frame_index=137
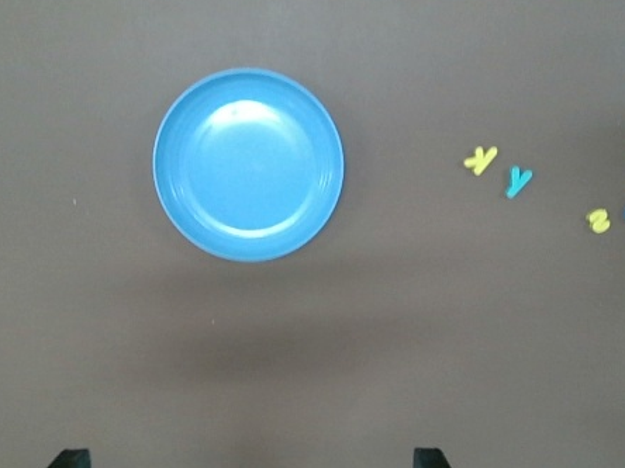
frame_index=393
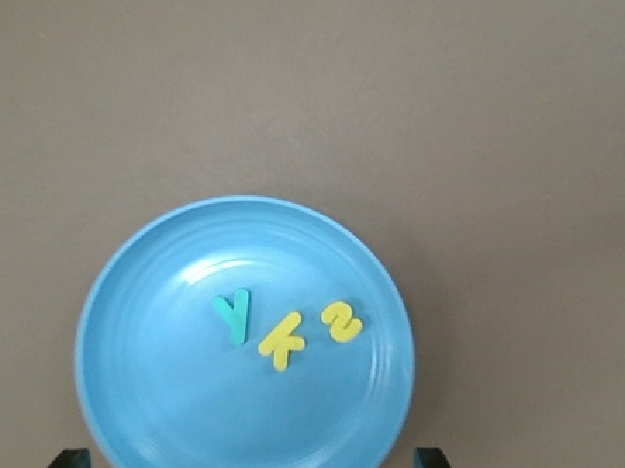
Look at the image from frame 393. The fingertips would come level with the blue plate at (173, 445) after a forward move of 6.5 inches.
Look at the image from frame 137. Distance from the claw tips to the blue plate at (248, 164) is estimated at 17.6 inches.
